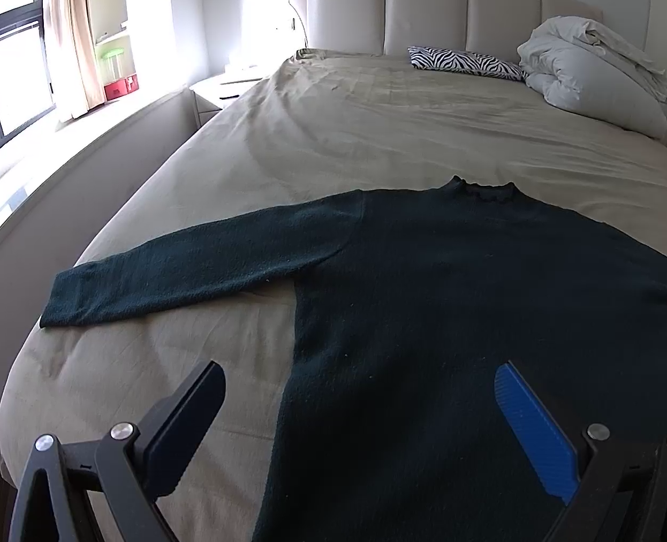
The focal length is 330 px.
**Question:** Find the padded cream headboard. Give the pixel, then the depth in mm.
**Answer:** <439, 7>, 1282 millimeters

